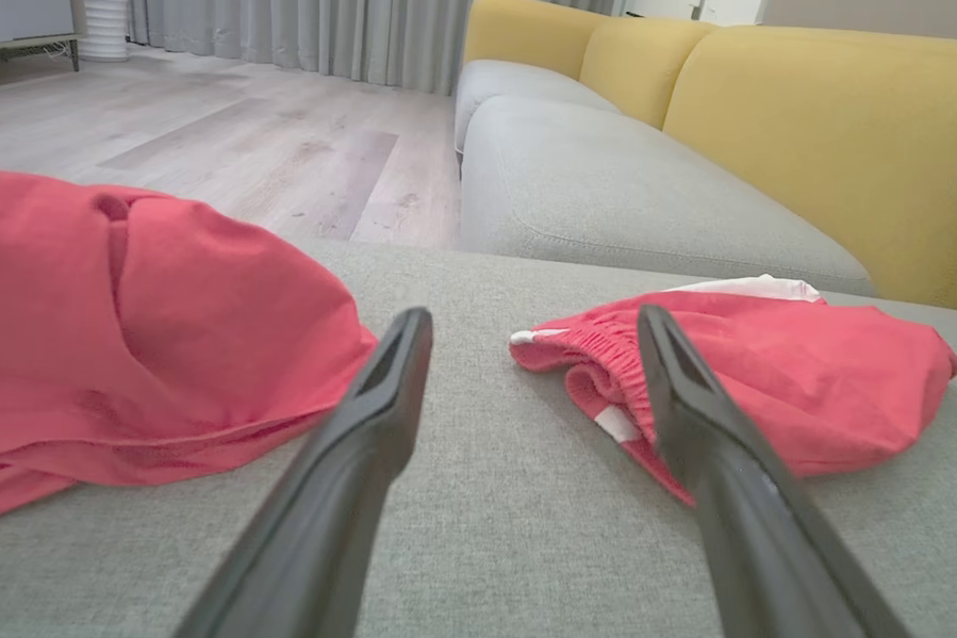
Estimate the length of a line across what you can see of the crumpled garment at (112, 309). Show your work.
Actual size ≈ 10.4 cm
Edge pixels: (91, 483), (128, 189)
Apparent size = √((128 - 91)² + (483 - 189)²) = 296 px
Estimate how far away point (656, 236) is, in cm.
67.1
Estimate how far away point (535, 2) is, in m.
2.632
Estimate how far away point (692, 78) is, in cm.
153.6
